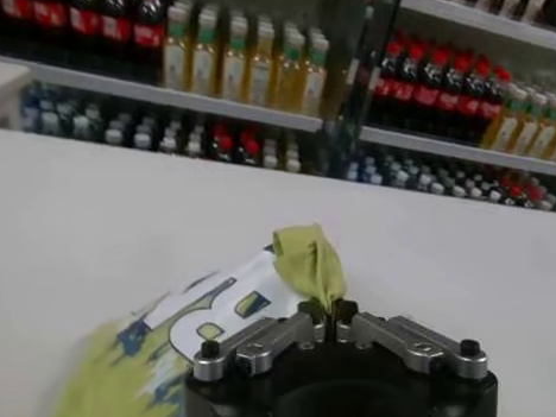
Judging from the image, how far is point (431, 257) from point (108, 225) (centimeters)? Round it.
39
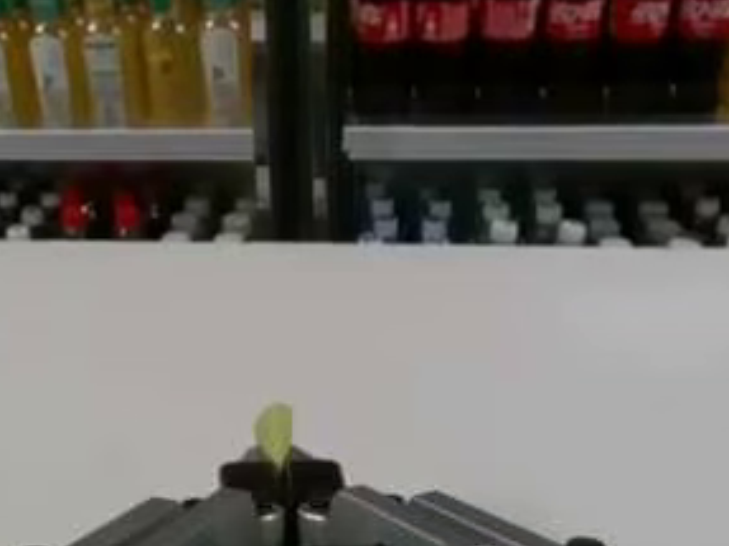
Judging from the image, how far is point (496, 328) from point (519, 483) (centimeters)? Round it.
12
